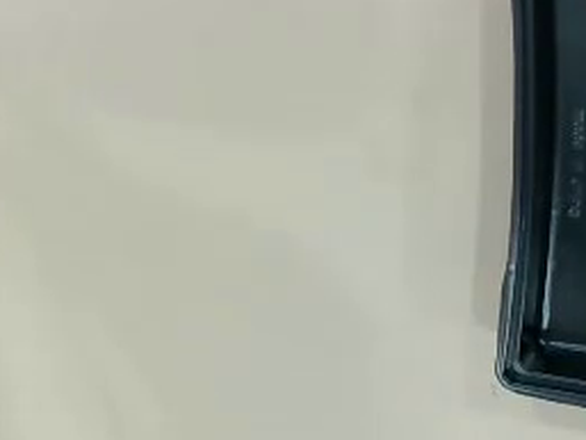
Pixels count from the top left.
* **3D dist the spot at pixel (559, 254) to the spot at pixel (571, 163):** 4 cm.
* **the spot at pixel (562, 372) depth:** 31 cm.
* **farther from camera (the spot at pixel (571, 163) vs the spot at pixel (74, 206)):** The spot at pixel (74, 206).
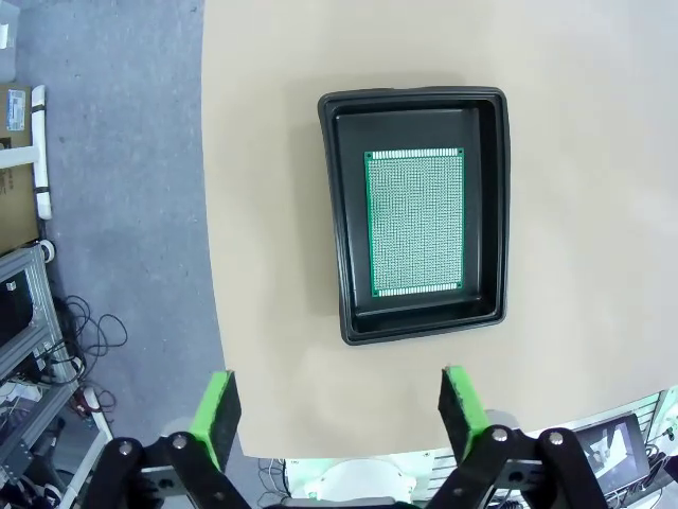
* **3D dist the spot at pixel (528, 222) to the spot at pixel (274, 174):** 22 cm.
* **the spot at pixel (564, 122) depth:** 28 cm.
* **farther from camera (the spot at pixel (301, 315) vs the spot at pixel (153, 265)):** The spot at pixel (153, 265).
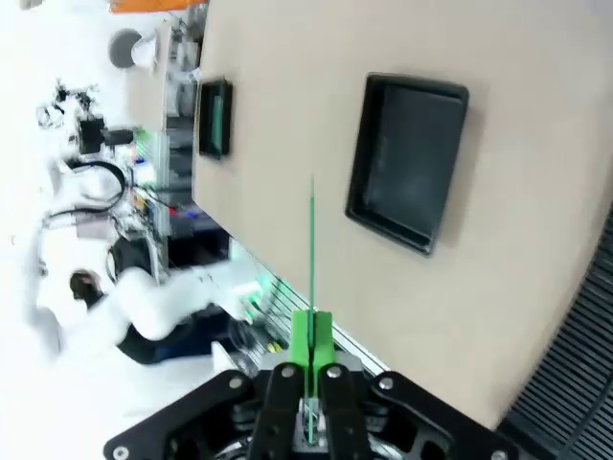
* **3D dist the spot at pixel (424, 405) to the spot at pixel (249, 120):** 66 cm.
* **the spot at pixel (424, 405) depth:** 9 cm.
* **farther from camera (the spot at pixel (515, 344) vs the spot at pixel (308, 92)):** The spot at pixel (308, 92).
